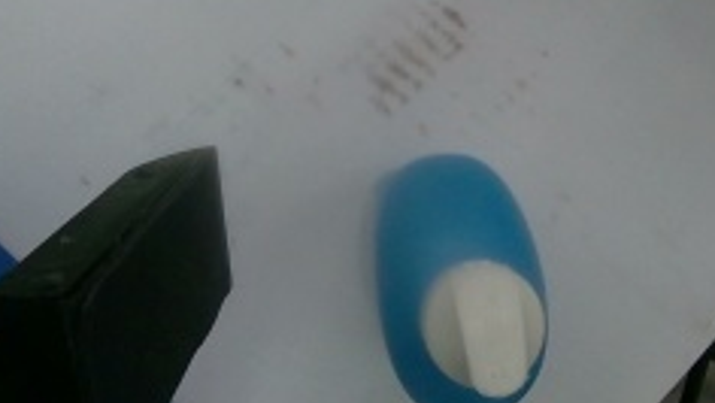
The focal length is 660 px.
Prompt: When you look at this photo, can you tell me which of the two, point (489, 368) or point (301, 210), is positioned farther away from the camera that took it? Format: JSON
Response: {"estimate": "point (301, 210)"}

Prompt: How far into the scene is point (43, 268), counting from the camera? Report lengths in centimetres. A rough figure will do. Format: JSON
Response: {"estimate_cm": 7}

Prompt: Pick the farther one: point (516, 43) or point (101, 231). Format: JSON
Response: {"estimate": "point (516, 43)"}

